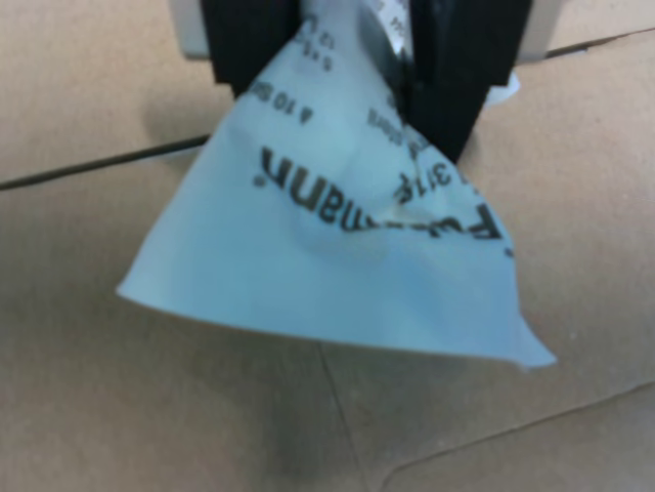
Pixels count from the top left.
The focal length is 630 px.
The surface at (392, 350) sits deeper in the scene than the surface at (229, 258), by 3 cm.
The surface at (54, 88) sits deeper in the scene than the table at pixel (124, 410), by 3 cm.
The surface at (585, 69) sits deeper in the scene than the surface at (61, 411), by 4 cm.
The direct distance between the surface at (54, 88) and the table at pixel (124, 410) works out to 7 cm.
